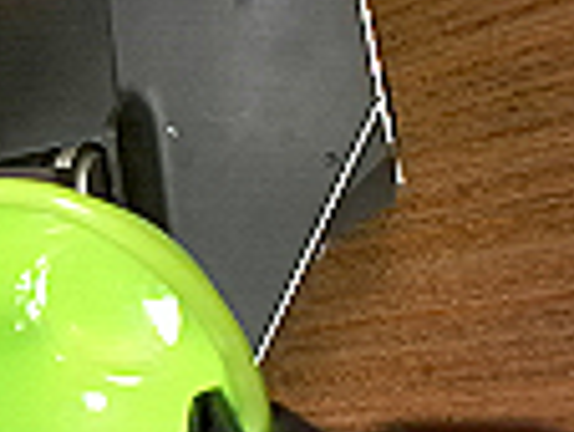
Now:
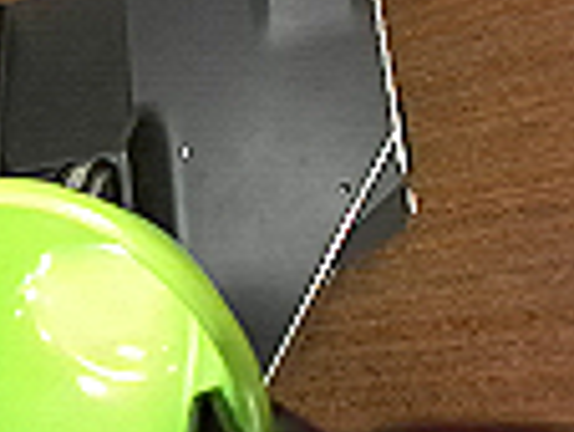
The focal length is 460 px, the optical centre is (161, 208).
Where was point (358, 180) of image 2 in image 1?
[343, 154]
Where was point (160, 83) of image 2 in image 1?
[145, 64]
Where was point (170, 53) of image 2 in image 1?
[154, 33]
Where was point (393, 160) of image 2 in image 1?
[378, 130]
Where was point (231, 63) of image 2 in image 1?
[215, 40]
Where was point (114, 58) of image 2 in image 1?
[99, 41]
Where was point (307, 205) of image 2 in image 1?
[294, 179]
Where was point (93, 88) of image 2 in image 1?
[79, 72]
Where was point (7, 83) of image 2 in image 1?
out of view
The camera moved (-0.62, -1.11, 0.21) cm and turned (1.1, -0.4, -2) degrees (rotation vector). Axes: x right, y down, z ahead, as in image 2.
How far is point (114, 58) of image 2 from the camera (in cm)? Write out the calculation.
In image 1: (99, 41)
Lens distortion: small
Corrected for the turn = (99, 41) rotated by (-1.1, 0.4, 2) degrees = (108, 49)
Shift in y = 49 - 58 = -9 px, too small to triangulate
Depth ≈ 49.7 cm
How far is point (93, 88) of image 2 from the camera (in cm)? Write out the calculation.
In image 1: (79, 72)
Lens distortion: small
Corrected for the turn = (79, 72) rotated by (-1.1, 0.4, 2) degrees = (87, 79)
Shift in y = 79 - 88 = -9 px, too small to triangulate
Depth ≈ 50.1 cm
